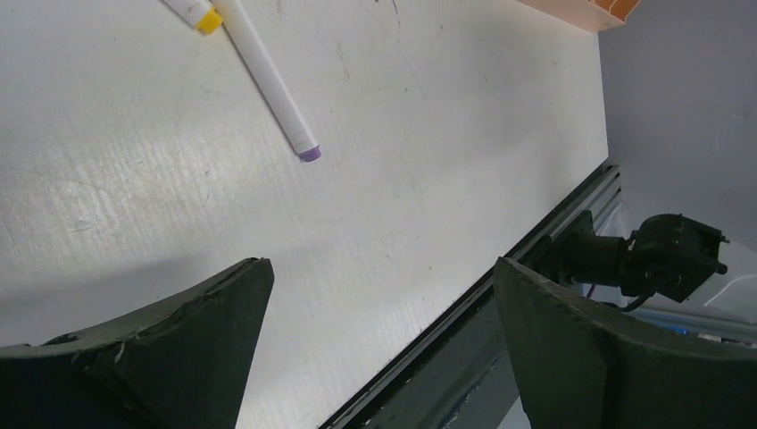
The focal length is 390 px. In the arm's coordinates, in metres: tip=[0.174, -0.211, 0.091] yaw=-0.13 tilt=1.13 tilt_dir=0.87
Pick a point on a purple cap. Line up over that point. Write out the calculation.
Purple cap: at (272, 86)
Where the gripper would land: (268, 252)
Offset right in the picture ~ -0.003 m
Offset up in the picture ~ 0.083 m
Picture right, in the arm's axes = (cos(yaw), sin(yaw)) = (cos(-0.13), sin(-0.13)) = (0.992, -0.130)
Picture up, in the arm's axes = (-sin(yaw), cos(yaw)) = (0.130, 0.992)
Move = offset right * picture right + offset up * picture up = -0.003 * (0.992, -0.130) + 0.083 * (0.130, 0.992) = (0.008, 0.083) m
Goal = tip + move = (0.174, -0.211) + (0.008, 0.083) = (0.182, -0.128) m
Length of the move = sqrt(0.008**2 + 0.083**2) = 0.083 m
Lined up already (within 0.02 m)? 0.083 >= 0.02, so no
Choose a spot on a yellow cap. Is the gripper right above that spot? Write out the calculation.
Yellow cap: at (211, 22)
Where the gripper would land: (268, 252)
Offset right in the picture ~ -0.033 m
Offset up in the picture ~ 0.104 m
Picture right, in the arm's axes = (cos(yaw), sin(yaw)) = (cos(-0.13), sin(-0.13)) = (0.992, -0.130)
Picture up, in the arm's axes = (-sin(yaw), cos(yaw)) = (0.130, 0.992)
Move = offset right * picture right + offset up * picture up = -0.033 * (0.992, -0.130) + 0.104 * (0.130, 0.992) = (-0.019, 0.107) m
Goal = tip + move = (0.174, -0.211) + (-0.019, 0.107) = (0.155, -0.104) m
Length of the move = sqrt((-0.019)**2 + 0.107**2) = 0.109 m
Lined up (within 0.02 m)? 0.109 >= 0.02, so no
